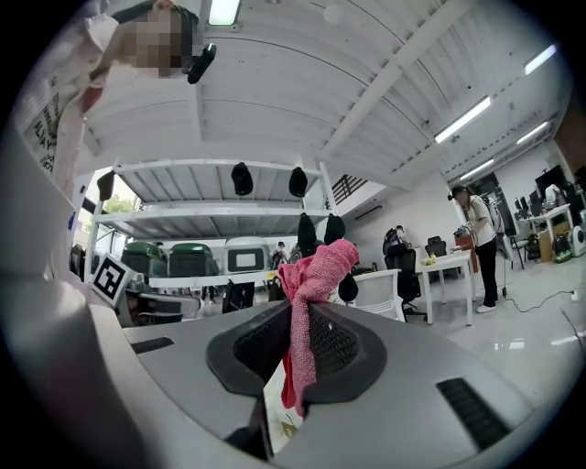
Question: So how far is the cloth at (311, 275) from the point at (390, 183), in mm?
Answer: 3944 mm

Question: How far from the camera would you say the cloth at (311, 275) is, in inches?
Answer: 4.0 in

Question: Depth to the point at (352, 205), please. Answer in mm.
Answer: 4337 mm

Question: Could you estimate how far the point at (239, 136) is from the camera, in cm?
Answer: 165.4 cm

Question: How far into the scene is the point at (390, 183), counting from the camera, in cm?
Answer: 304.7 cm

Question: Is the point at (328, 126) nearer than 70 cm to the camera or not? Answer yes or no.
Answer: no

